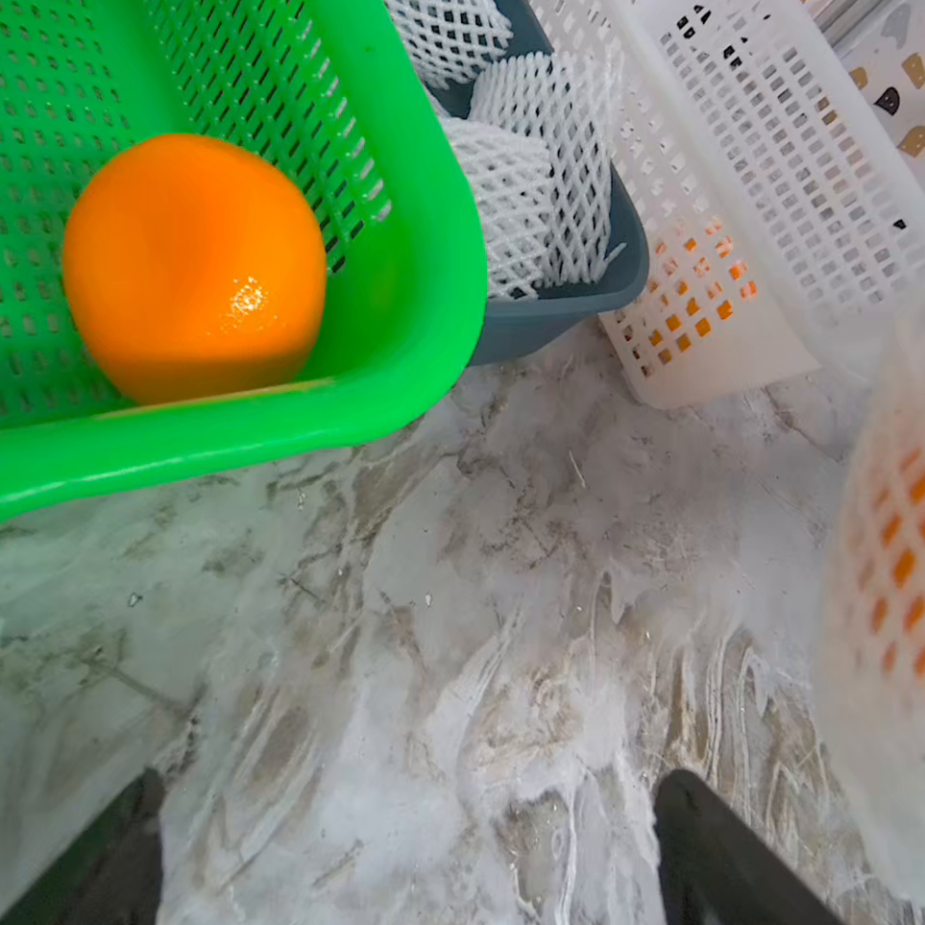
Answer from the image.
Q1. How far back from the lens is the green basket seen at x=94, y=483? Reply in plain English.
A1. Around 10.5 cm.

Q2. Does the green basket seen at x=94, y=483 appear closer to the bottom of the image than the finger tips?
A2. No.

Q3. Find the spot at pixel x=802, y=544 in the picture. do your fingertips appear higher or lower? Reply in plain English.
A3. The fingertips are lower in the picture.

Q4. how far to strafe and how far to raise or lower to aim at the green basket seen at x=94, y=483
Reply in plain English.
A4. Adjust 5.1 cm to the left and 3.5 cm up.

